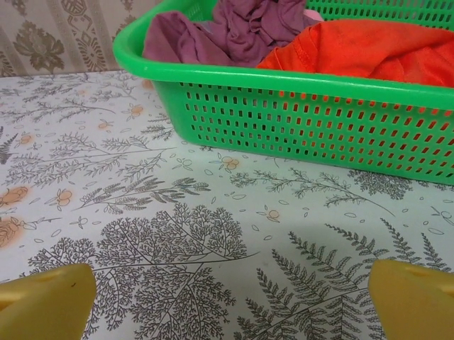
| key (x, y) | Key not found. |
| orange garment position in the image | (369, 49) |
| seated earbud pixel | Seated earbud not visible. |
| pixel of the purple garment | (234, 32) |
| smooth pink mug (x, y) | Not visible. |
